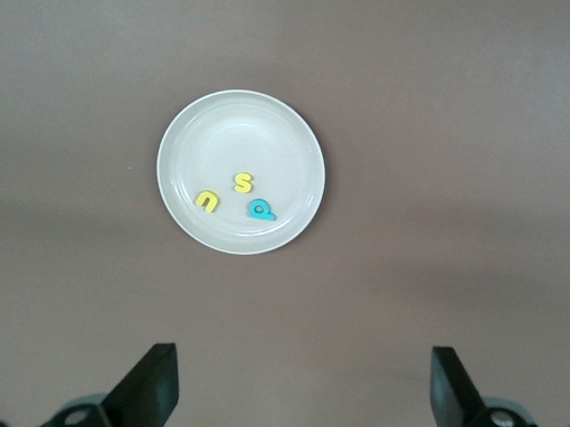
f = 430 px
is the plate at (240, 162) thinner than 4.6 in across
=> no
